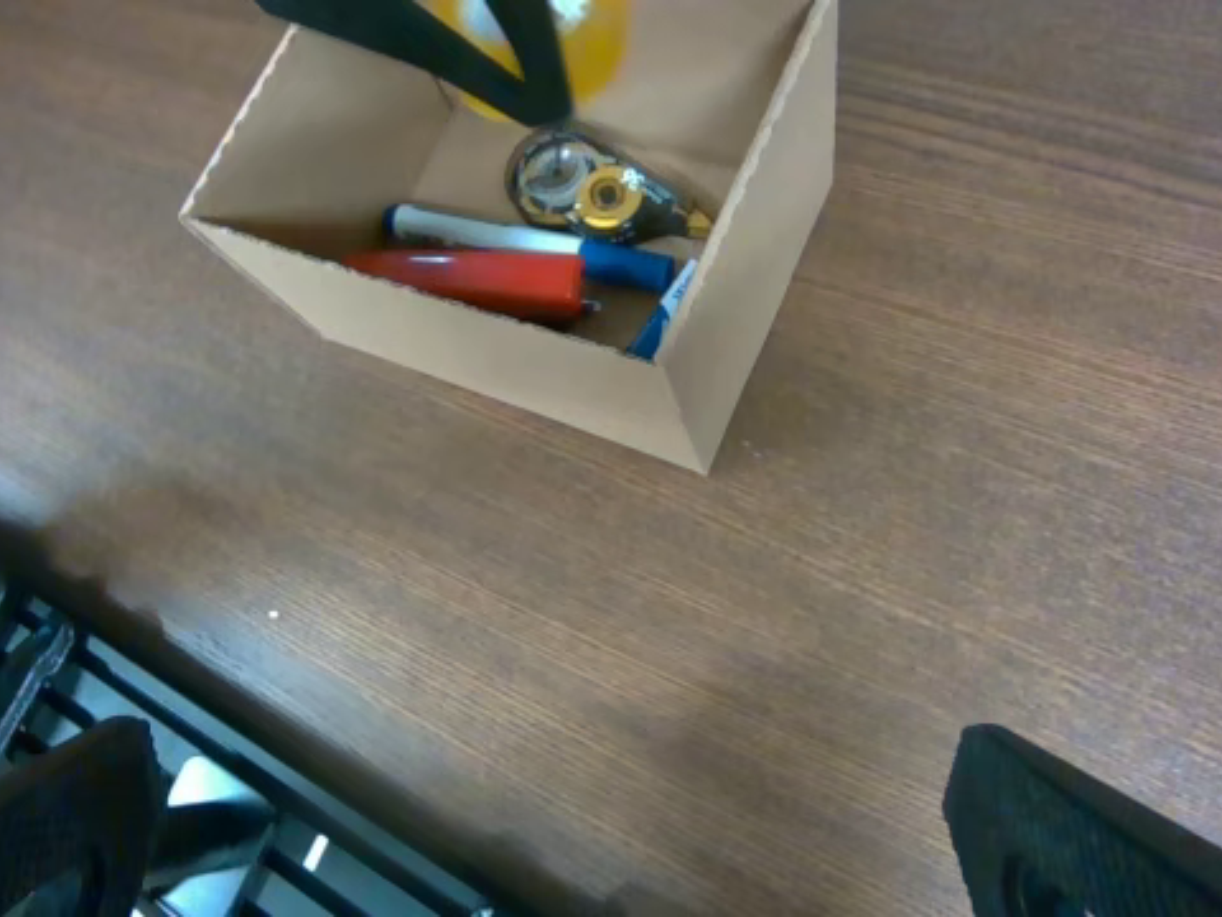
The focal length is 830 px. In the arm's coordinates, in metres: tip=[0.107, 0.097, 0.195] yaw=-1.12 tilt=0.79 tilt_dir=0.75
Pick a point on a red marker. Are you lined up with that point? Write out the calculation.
Red marker: pixel (523, 284)
Going straight down, the gripper lands at: (726, 740)
Offset right in the picture ≈ -0.067 m
Offset up in the picture ≈ 0.169 m
Picture right, in the arm's axes = (cos(yaw), sin(yaw)) = (cos(-1.12), sin(-1.12)) = (0.436, -0.900)
Picture up, in the arm's axes = (-sin(yaw), cos(yaw)) = (0.900, 0.436)
Move = offset right * picture right + offset up * picture up = -0.067 * (0.436, -0.900) + 0.169 * (0.900, 0.436) = (0.123, 0.134) m
New position = tip + move = (0.107, 0.097) + (0.123, 0.134) = (0.230, 0.231) m
Distance to move = sqrt(0.123^2 + 0.134^2) = 0.182 m
Lined up (within 0.02 m)? 0.182 >= 0.02, so no
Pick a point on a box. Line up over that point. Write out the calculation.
Box: pixel (357, 138)
Going straight down, the gripper lands at: (726, 740)
Offset right in the picture ≈ -0.139 m
Offset up in the picture ≈ 0.242 m
Picture right, in the arm's axes = (cos(yaw), sin(yaw)) = (cos(-1.12), sin(-1.12)) = (0.436, -0.900)
Picture up, in the arm's axes = (-sin(yaw), cos(yaw)) = (0.900, 0.436)
Move = offset right * picture right + offset up * picture up = -0.139 * (0.436, -0.900) + 0.242 * (0.900, 0.436) = (0.157, 0.231) m
New position = tip + move = (0.107, 0.097) + (0.157, 0.231) = (0.264, 0.328) m
Distance to move = sqrt(0.157^2 + 0.231^2) = 0.279 m
Lined up to begin with (within 0.02 m)? 0.279 >= 0.02, so no
